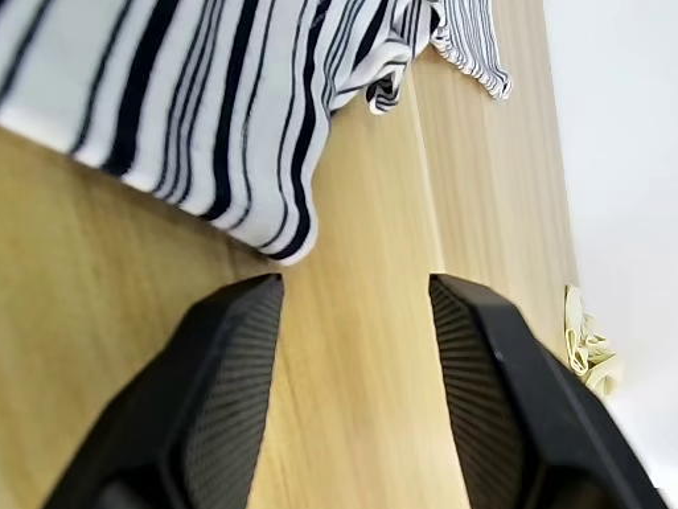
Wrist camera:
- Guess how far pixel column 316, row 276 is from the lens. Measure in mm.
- Roughly 127 millimeters.
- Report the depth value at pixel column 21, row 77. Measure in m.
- 0.070 meters, roughly.
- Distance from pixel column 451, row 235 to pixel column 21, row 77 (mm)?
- I'd say 197 millimeters.
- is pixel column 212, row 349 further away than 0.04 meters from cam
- yes
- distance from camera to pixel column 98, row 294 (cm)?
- The depth is 7.6 centimeters.
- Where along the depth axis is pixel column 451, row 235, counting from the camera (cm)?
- 22.5 centimeters, roughly.
